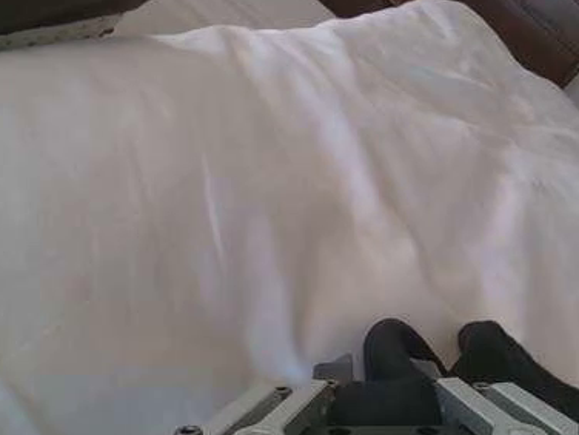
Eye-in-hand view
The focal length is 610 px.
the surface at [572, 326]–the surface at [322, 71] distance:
0.242 m.
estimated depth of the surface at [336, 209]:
0.301 m.
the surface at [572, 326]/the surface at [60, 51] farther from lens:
The surface at [572, 326].
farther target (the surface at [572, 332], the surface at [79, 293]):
The surface at [572, 332].
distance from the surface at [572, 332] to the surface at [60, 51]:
0.346 m.
